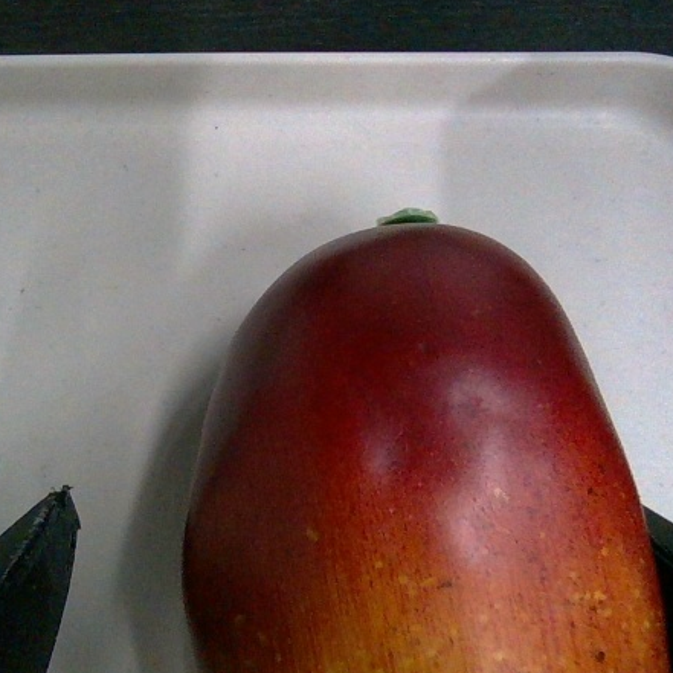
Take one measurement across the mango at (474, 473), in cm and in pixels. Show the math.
Real span: about 5.3 cm
Edge pixels: (196, 473), (629, 473)
Apparent span = 629 - 196 = 433 px
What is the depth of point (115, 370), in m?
0.124
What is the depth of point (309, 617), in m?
0.067
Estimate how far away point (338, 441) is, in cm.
7.0
